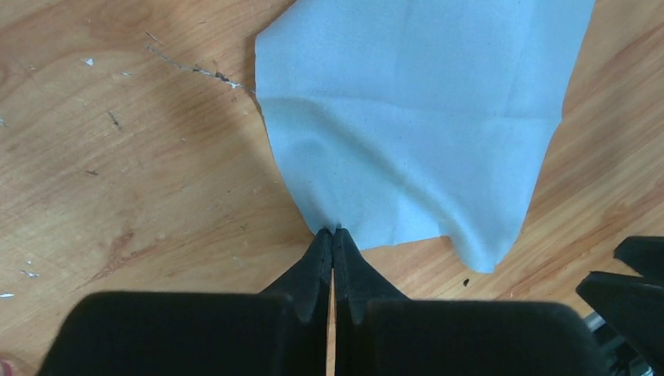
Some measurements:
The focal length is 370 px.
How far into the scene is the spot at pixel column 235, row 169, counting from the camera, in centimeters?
13.0
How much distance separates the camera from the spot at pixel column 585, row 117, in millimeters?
173
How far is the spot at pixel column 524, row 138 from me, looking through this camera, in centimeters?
16.2
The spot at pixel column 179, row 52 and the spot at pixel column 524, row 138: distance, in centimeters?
14.1
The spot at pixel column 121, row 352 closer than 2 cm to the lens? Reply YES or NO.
NO
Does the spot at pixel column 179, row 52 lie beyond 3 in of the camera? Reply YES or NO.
YES
